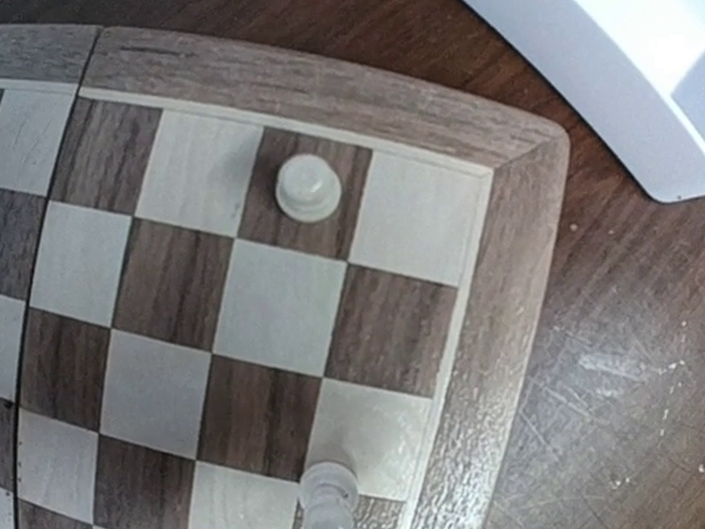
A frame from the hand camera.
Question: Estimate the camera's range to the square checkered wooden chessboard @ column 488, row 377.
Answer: 0.129 meters

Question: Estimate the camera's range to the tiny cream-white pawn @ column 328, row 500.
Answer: 0.113 meters

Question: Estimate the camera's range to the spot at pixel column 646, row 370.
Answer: 0.156 meters

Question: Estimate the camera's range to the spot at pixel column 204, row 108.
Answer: 0.127 meters

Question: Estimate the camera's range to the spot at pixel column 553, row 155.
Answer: 0.132 meters

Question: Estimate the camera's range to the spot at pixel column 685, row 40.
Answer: 0.159 meters

